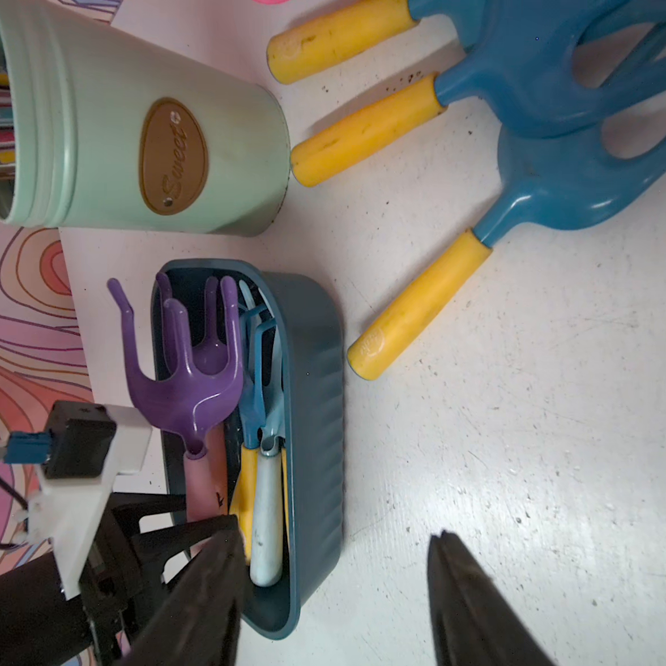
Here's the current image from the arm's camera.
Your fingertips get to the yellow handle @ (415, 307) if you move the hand 37 millimeters to the right, 9 millimeters up and 131 millimeters forward.
